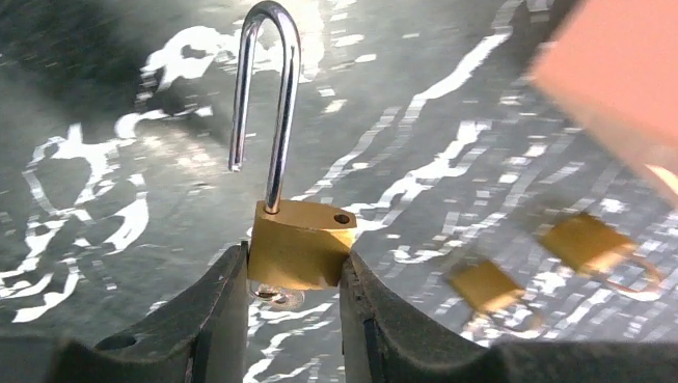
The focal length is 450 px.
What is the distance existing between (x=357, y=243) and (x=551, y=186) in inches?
5.75

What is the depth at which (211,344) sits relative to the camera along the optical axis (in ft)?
0.234

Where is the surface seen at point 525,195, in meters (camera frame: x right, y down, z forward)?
(0.121, 0.003, 0.303)

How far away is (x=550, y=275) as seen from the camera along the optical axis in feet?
1.271

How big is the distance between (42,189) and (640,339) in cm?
68.6

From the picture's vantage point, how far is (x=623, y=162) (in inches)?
12.92

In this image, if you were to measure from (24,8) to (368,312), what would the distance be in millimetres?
132

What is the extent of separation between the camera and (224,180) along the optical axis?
191 millimetres

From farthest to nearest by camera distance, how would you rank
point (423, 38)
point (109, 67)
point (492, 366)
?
point (423, 38) → point (109, 67) → point (492, 366)

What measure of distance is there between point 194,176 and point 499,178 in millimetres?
184

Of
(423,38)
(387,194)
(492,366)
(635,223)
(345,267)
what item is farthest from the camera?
(635,223)

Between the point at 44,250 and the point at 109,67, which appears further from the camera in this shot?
the point at 44,250

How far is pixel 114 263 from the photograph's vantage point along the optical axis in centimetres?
18.8

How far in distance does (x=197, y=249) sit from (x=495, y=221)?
0.195m

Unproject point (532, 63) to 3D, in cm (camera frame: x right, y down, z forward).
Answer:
(9.8, -6.5, 23.7)

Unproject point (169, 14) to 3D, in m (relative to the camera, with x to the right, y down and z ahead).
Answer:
(-0.057, -0.059, 0.146)

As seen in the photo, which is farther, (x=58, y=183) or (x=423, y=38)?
(x=423, y=38)

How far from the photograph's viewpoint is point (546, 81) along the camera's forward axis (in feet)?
0.774

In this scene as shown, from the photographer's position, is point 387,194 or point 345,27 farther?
point 387,194

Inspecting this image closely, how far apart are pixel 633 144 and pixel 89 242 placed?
0.870 feet

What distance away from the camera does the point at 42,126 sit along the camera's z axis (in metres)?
0.145

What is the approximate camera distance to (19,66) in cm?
13.3

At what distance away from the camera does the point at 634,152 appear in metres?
0.262
